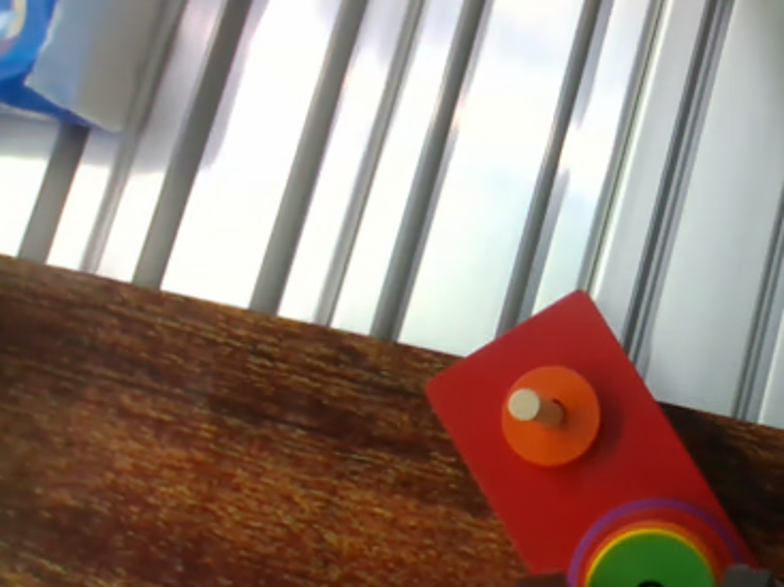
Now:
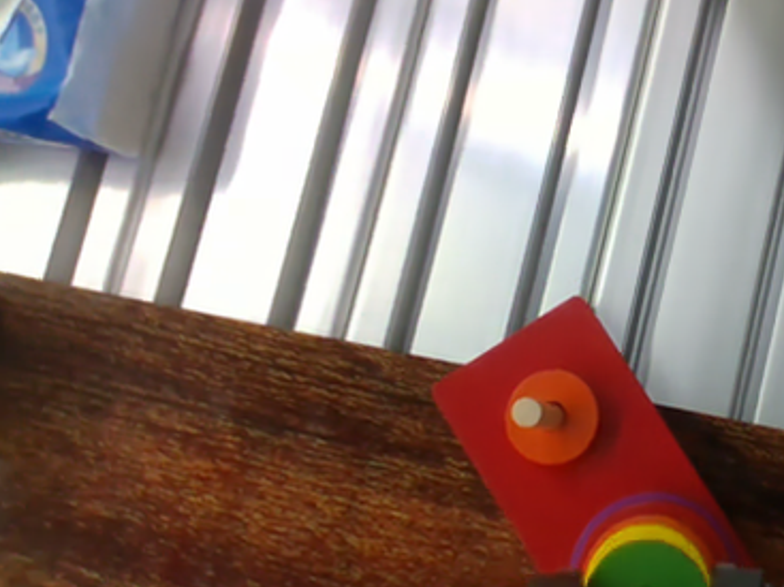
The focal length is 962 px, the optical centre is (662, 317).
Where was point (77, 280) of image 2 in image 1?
[52, 258]
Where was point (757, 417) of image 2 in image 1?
[761, 416]
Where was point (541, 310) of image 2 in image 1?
[538, 303]
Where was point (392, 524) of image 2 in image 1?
[373, 520]
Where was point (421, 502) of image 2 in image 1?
[405, 499]
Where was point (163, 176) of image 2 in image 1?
[146, 153]
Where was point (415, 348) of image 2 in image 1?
[403, 337]
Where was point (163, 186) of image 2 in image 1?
[146, 164]
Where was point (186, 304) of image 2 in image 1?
[165, 286]
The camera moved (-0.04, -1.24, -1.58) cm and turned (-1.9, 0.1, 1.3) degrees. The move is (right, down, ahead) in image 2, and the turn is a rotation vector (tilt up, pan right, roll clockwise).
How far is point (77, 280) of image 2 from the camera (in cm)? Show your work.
In image 1: (52, 258)
Lens distortion: small
Corrected for the turn = (52, 258) rotated by (1.9, -0.1, -1.3) degrees = (47, 240)
Shift in y = 240 − 280 = -40 px
Pixels from centre = 240 − 317 = -77 px
Depth = (focal length × move down − pixels from centre × move ahead) / shift = (962 × (-1.24) − (-77) × (-1.58)) / (-40) = (-1192.88 − 121.66) / (-40) = -1314.54 / (-40) = 32.9 cm
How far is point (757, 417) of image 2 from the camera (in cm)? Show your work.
In image 1: (761, 416)
Lens distortion: small
Corrected for the turn = (761, 416) rotated by (1.9, -0.1, -1.3) degrees = (761, 382)
Shift in y = 382 − 417 = -35 px
Pixels from centre = 382 − 317 = 65 px
Depth = (focal length × move down − pixels from centre × move ahead) / shift = (962 × (-1.24) − 65 × (-1.58)) / (-35) = (-1192.88 − (-102.7)) / (-35) = -1090.18 / (-35) = 31.1 cm
